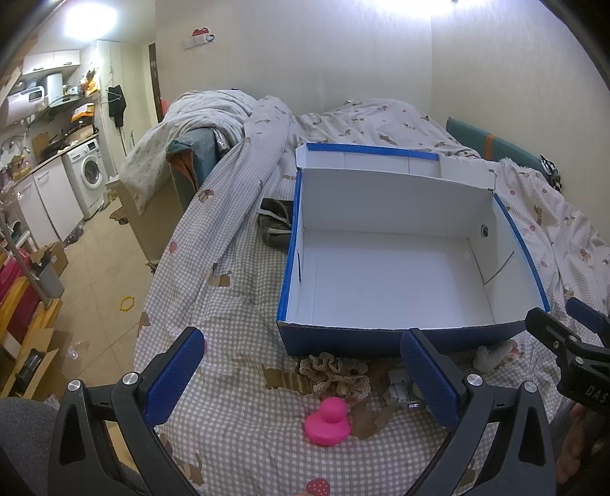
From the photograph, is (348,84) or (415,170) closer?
(415,170)

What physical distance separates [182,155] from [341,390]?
54.5 centimetres

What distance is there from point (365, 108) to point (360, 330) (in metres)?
1.445

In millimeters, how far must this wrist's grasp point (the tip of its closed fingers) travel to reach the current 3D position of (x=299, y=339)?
95

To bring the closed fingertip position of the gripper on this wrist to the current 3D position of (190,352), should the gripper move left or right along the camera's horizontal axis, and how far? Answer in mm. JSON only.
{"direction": "left", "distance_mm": 49}

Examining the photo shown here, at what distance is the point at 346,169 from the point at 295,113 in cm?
147.0

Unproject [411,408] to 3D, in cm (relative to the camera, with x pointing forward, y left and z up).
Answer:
(20.9, -12.4, -17.0)

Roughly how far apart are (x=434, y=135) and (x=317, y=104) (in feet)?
2.784

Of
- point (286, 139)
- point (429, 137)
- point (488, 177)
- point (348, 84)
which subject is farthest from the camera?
point (348, 84)

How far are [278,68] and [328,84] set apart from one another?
1.242ft

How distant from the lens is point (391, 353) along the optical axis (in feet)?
0.794

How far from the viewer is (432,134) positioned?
1065 millimetres

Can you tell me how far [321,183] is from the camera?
1.092 ft

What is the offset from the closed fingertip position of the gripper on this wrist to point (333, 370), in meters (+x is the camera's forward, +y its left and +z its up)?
(0.102, -0.034, -0.084)

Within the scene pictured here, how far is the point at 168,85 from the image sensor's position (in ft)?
3.742

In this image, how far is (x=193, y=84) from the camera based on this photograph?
118.5 cm

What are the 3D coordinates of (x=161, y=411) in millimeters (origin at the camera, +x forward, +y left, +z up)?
(60, 51, -54)

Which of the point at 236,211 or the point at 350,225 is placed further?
the point at 236,211

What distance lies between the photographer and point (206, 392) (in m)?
0.231

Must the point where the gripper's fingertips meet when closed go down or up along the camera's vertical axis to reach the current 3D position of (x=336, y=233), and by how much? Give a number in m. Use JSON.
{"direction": "up", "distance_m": 0.080}

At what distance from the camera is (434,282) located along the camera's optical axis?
336 mm

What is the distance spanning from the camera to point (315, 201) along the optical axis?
14.23 inches

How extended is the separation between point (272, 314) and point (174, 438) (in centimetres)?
22.2

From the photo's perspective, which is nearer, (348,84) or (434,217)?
(434,217)

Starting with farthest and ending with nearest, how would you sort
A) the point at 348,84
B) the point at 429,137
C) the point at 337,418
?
1. the point at 348,84
2. the point at 429,137
3. the point at 337,418

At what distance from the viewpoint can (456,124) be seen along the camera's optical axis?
1.159m

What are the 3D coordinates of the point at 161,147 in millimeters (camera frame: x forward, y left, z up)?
(599, 459, 366)
